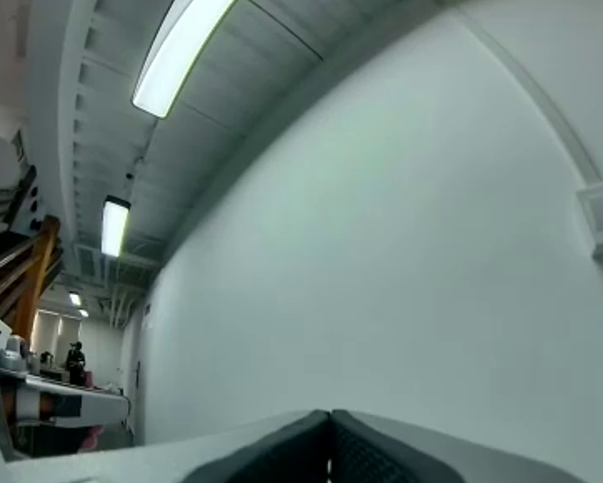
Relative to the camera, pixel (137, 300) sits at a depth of 425 cm.
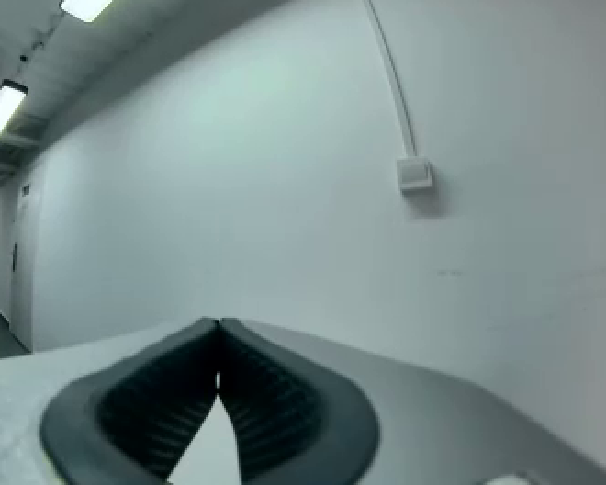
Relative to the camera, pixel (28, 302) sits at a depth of 193 cm.
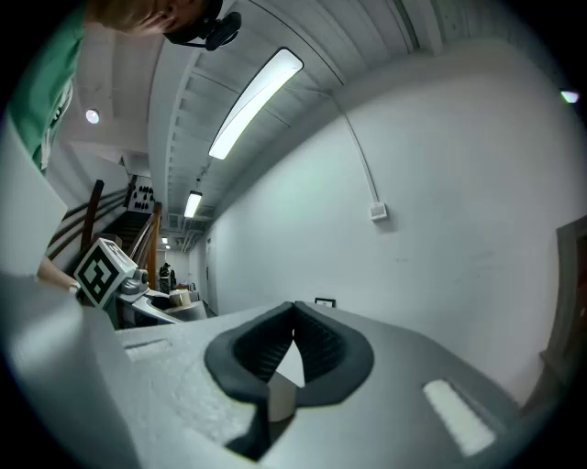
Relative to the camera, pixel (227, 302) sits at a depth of 216 cm.
